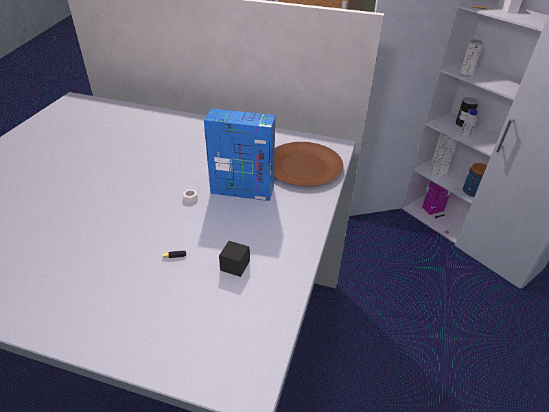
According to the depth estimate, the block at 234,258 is 85 centimeters from the camera.
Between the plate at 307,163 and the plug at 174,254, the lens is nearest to the plug.
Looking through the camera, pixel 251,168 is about 101 centimeters away.
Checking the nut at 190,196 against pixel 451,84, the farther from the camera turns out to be pixel 451,84.
